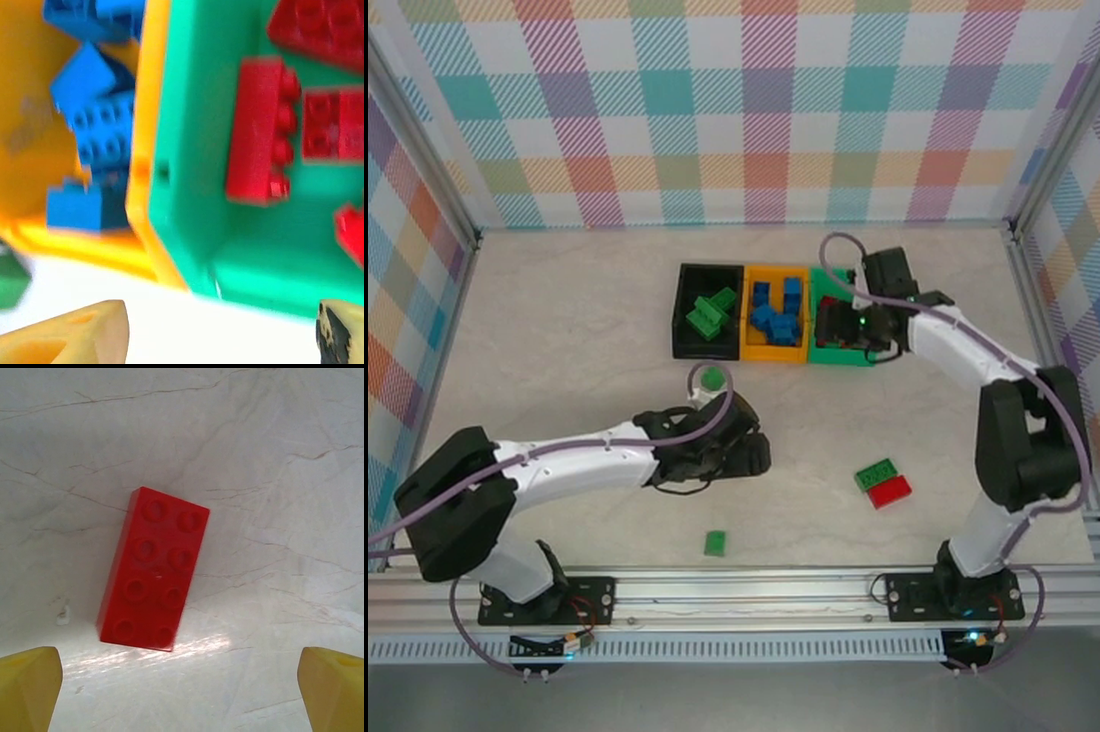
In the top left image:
Question: how far between the spot at pixel (58, 326) and the green container @ (204, 150)
Answer: 8 centimetres.

Question: Quick one: depth of the green container @ (204, 150)?
Answer: 14 centimetres.

Question: If you measured straight from the spot at pixel (344, 141) to the spot at pixel (200, 226) with a ruler, what would you get?
Answer: 7 centimetres.

